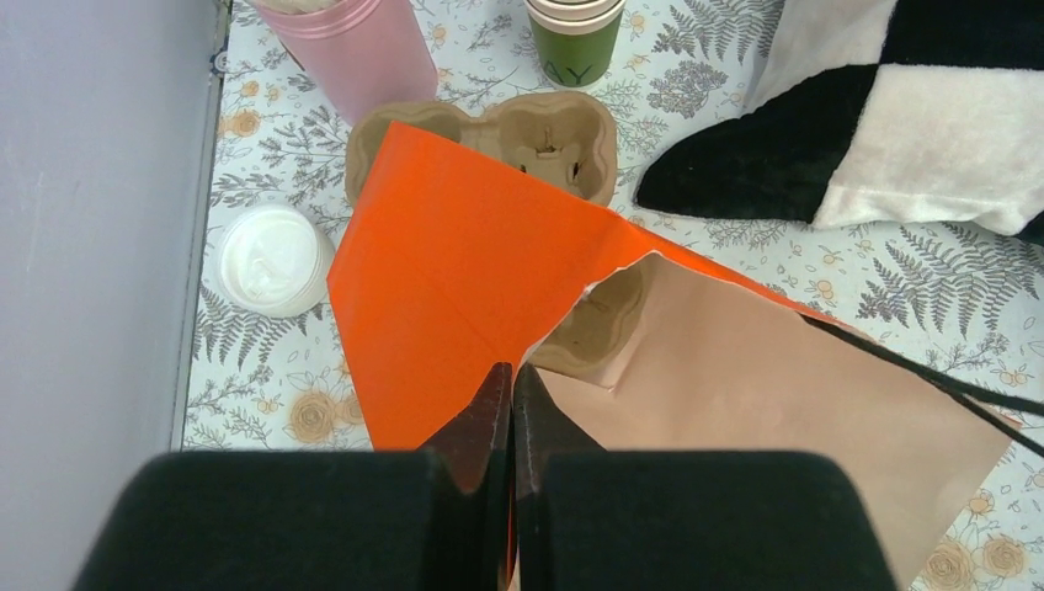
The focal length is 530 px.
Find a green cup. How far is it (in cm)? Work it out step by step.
Pixel: (581, 40)
Edges: (536, 44), (613, 44)
Size in the image = 613 − 536 = 77 px
Physical size ≈ 6.4 cm
Depth = focal length × physical size ÷ size in the image = 530 × 6.4 ÷ 77 = 44.1 cm
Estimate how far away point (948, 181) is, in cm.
36.2
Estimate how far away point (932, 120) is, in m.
0.329
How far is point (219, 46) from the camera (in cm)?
57.2
